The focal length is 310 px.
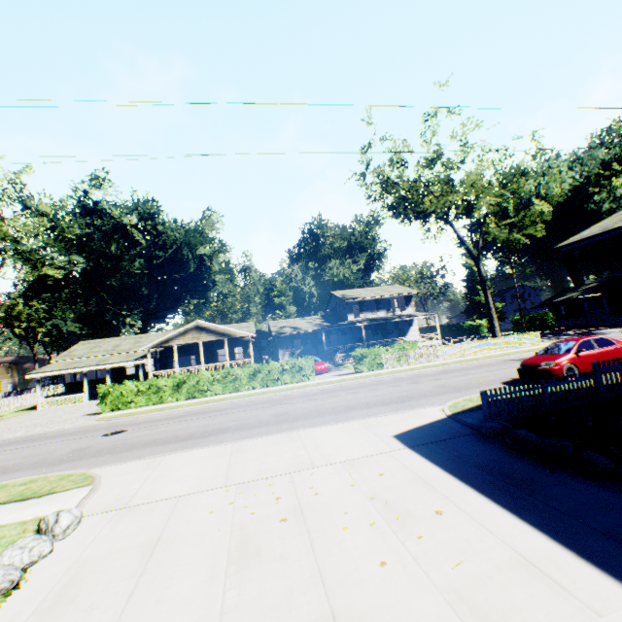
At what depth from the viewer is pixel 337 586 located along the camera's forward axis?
12.7 ft

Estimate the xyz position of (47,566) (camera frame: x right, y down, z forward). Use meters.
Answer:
(-4.29, 4.15, 5.05)

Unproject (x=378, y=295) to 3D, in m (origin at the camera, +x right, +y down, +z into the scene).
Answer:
(9.33, -2.08, 42.97)

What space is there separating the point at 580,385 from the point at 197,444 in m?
12.4

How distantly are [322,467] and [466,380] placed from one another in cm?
1164

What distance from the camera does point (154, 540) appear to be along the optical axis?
537 centimetres

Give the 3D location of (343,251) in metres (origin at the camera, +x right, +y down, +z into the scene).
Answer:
(6.71, -12.32, 64.12)

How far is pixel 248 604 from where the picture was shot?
12.4 ft

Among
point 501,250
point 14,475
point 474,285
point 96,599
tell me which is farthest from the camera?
point 501,250

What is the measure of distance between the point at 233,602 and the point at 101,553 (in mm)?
2932

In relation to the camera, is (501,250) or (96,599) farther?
(501,250)

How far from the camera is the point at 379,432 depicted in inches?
368

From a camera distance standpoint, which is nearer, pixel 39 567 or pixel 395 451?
pixel 39 567

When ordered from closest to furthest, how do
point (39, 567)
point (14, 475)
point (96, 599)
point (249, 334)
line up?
point (96, 599) < point (39, 567) < point (14, 475) < point (249, 334)

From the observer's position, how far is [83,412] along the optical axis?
23.3 meters

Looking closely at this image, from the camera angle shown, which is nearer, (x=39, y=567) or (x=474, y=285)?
(x=39, y=567)

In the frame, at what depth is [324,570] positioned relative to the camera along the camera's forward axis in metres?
4.17

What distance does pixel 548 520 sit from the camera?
180 inches

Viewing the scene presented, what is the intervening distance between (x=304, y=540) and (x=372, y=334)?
3957cm

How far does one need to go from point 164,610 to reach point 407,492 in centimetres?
417

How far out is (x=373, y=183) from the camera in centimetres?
3703

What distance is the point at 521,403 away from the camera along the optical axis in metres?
9.00

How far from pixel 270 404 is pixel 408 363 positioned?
521 inches
